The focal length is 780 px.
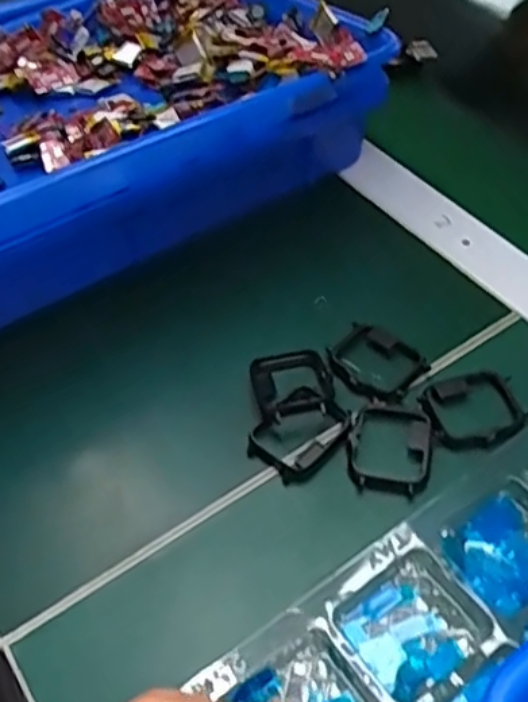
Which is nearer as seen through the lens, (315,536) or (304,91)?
(315,536)

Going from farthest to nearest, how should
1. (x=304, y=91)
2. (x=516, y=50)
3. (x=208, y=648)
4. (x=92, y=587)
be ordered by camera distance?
(x=516, y=50)
(x=304, y=91)
(x=92, y=587)
(x=208, y=648)

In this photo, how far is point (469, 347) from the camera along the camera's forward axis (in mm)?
406

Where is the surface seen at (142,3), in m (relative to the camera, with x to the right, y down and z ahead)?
(-0.083, -0.238, 0.531)

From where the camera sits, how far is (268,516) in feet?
1.14

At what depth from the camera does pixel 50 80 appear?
0.49 metres

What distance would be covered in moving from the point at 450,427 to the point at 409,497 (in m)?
0.04

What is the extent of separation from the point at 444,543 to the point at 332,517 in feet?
0.16

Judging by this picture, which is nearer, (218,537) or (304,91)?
(218,537)

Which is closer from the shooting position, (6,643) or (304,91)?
(6,643)

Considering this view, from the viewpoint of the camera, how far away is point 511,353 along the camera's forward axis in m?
0.40

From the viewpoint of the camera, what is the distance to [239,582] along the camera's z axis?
1.060 ft

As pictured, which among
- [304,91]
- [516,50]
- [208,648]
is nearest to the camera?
[208,648]

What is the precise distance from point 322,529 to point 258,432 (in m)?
0.06

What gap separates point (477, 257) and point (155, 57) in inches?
9.50

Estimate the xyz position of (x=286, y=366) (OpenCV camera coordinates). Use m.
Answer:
(0.012, 0.008, 0.399)

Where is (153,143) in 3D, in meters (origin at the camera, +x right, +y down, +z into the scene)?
(-0.053, -0.099, 0.372)

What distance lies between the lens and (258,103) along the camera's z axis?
401 millimetres

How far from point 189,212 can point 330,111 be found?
0.323 ft

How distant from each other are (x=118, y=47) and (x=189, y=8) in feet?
0.20

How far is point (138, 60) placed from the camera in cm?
50.5

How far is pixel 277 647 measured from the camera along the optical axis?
0.987 feet

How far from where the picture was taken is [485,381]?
0.38 meters
